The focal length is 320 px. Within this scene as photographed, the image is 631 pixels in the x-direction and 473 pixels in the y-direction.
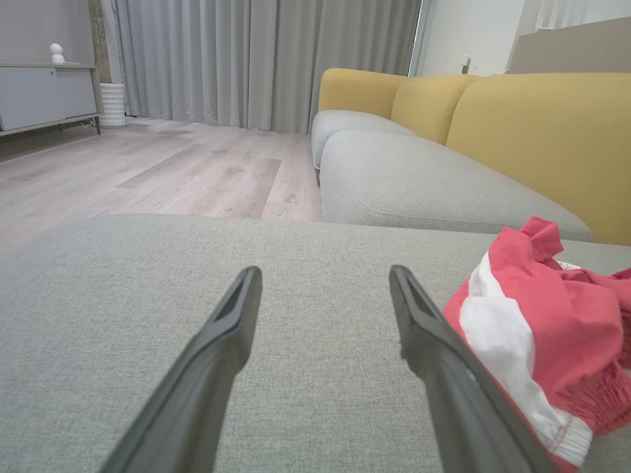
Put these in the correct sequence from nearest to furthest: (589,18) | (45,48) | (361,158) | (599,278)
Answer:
(599,278) < (361,158) < (589,18) < (45,48)

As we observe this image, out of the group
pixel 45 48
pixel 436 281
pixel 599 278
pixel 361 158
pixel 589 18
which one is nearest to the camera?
pixel 599 278

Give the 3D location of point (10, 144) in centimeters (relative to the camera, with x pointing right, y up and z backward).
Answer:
(-200.4, 60.5, -208.8)

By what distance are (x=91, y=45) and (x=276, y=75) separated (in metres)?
1.623

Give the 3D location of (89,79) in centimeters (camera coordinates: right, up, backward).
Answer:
(-164.5, 114.1, -235.3)

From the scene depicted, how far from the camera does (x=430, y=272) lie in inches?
13.10

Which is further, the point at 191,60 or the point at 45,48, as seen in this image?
the point at 191,60

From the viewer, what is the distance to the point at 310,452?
16.6 cm

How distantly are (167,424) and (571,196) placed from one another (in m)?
1.033

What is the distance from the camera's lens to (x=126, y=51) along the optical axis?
10.592 ft

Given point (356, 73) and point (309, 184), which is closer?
point (309, 184)

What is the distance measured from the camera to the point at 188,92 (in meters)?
3.403

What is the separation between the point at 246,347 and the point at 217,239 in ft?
1.024

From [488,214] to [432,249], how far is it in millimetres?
351

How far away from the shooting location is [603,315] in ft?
0.540

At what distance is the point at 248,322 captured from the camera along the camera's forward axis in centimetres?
8.6

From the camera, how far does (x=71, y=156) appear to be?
1.953 meters

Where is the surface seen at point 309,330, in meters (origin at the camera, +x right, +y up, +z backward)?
(-0.005, -0.072, -0.244)

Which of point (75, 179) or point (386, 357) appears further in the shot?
point (75, 179)

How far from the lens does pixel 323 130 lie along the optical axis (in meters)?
1.849

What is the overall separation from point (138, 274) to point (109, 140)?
260.7 cm

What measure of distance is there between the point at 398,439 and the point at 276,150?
2.650m

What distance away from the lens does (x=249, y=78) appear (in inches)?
132.18
